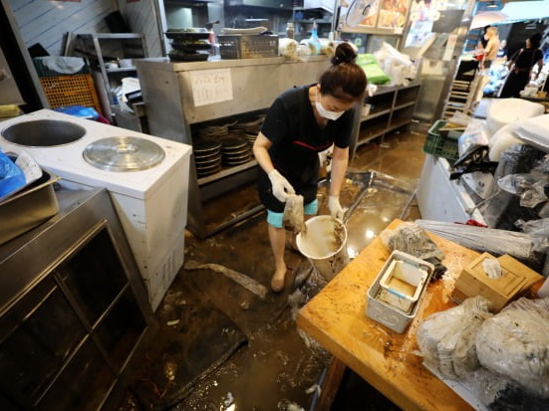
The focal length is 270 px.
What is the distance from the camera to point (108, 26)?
4.21m

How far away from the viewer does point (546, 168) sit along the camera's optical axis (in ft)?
4.07

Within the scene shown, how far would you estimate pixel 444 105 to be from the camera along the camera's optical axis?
4.80 m

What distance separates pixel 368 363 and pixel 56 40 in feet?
16.8

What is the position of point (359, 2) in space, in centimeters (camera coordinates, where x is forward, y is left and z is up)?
(325, -101, 243)

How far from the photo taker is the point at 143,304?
1.49 metres

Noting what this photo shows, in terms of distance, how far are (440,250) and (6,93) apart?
8.36 ft

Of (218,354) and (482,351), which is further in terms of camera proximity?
(218,354)

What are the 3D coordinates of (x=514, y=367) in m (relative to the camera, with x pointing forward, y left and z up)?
(0.55, -0.49, -0.33)

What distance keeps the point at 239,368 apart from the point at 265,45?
2246mm

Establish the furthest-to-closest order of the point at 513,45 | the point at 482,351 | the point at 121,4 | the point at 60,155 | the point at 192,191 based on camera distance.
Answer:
1. the point at 513,45
2. the point at 121,4
3. the point at 192,191
4. the point at 60,155
5. the point at 482,351

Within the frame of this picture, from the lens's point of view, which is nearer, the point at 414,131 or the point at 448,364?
the point at 448,364

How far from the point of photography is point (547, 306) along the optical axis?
2.47 ft

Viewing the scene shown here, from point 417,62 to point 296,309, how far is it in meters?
4.63

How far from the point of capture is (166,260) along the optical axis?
5.58ft

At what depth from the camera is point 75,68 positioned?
3.23 metres

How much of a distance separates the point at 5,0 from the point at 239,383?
260 centimetres

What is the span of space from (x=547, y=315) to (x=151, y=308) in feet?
5.76

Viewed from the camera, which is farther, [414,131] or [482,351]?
[414,131]

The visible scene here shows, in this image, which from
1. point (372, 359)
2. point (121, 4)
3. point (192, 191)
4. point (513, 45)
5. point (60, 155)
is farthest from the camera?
point (513, 45)

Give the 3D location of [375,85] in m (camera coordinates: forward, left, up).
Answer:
(3.43, -1.27, 1.52)

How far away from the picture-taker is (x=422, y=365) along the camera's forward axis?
723mm

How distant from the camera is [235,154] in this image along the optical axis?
242 cm
